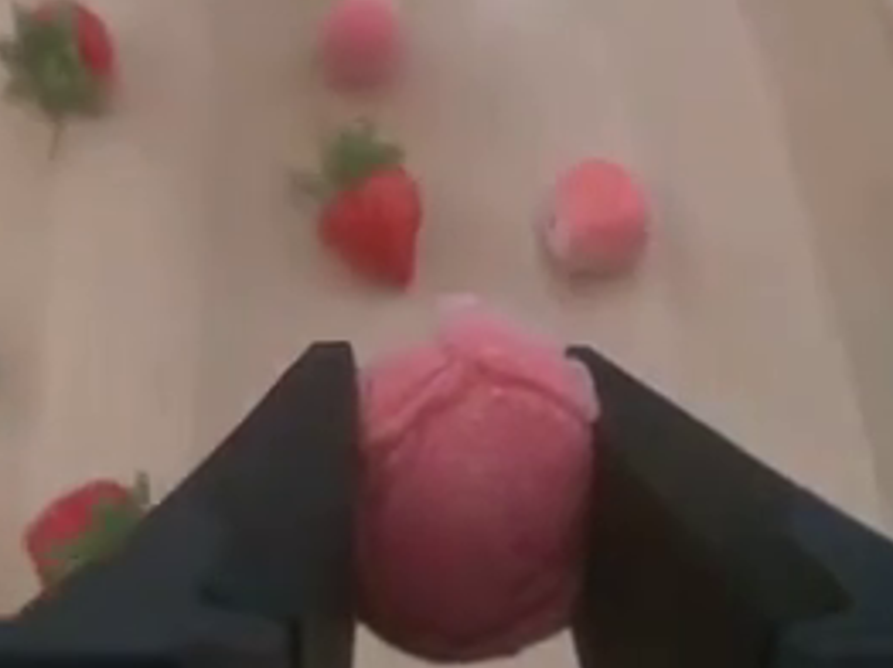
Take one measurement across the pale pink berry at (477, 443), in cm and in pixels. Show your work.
Real span ≈ 2.9 cm
Endpoints: (473, 660), (480, 312)
Span in the image = sqrt((480 - 473)^2 + (660 - 312)^2) = 348 px
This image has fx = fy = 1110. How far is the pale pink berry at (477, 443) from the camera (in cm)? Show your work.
Depth = focal length * real span / span in the image = 1110 * 2.9 / 348 = 9.2 cm
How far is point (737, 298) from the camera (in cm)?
33.0
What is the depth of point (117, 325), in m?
0.33
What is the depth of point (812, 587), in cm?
6.3
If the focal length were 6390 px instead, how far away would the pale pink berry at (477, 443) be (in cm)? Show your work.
Depth = focal length * real span / span in the image = 6390 * 2.9 / 348 = 53.2 cm
